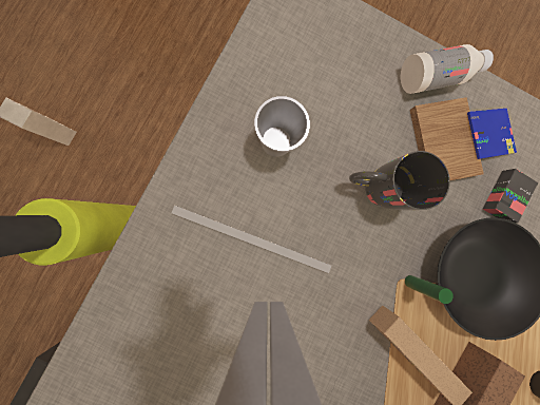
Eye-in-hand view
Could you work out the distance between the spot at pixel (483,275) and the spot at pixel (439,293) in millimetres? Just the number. 143
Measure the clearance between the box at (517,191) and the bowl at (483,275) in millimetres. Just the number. 15
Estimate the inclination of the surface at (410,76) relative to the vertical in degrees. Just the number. 0
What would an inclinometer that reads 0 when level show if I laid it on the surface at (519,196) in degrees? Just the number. 0
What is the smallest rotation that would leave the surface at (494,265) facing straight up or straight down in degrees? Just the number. 0
